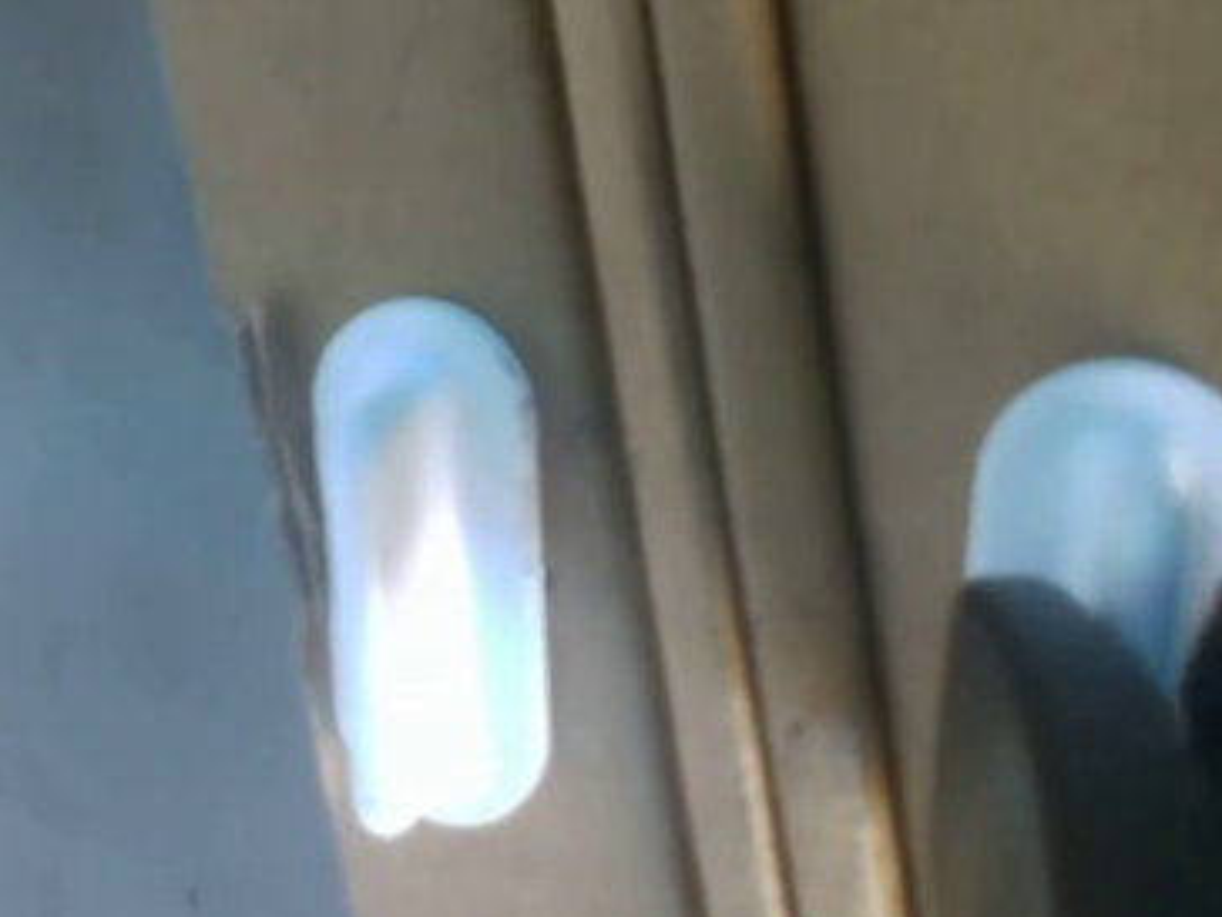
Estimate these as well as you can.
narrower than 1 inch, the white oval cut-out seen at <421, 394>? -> yep
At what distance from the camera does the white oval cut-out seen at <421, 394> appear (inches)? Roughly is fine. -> 5 inches
